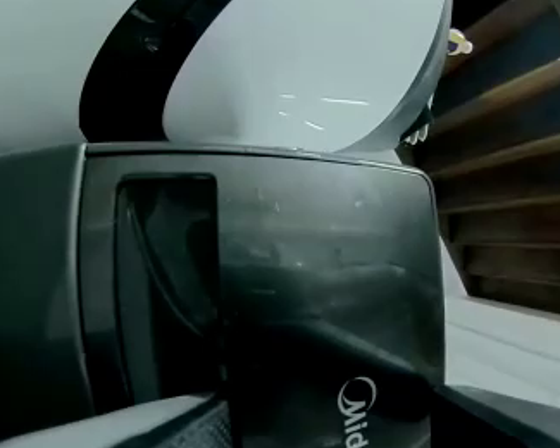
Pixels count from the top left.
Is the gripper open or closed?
The gripper is open.
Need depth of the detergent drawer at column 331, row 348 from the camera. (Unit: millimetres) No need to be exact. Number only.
81
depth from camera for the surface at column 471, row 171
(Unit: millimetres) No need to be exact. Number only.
1299
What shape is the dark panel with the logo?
Rectangular
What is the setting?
Indoors, at a home appliance
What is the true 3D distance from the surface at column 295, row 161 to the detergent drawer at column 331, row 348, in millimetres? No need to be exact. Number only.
66
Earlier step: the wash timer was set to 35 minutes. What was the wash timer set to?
35 minutes
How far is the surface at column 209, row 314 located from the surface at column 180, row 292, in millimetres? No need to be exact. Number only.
12
